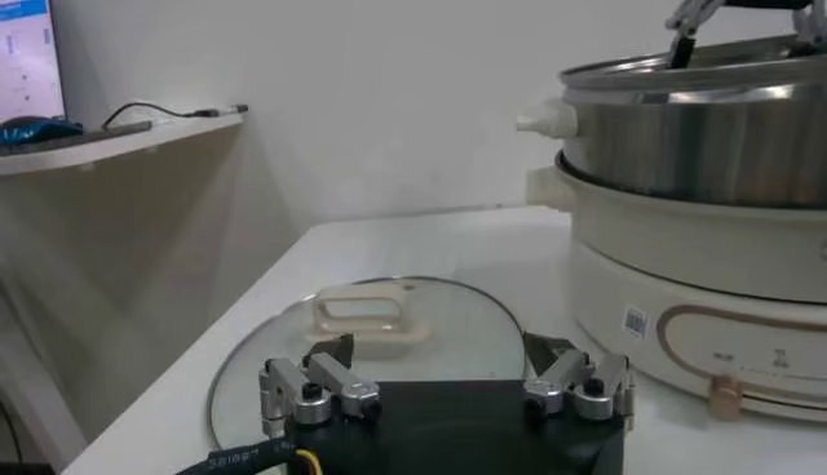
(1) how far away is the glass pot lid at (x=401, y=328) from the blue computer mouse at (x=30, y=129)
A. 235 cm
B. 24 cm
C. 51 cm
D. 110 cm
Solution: C
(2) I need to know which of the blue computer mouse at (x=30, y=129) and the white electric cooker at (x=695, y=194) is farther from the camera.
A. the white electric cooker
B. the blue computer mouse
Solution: B
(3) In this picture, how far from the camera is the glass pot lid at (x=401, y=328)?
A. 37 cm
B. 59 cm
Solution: A
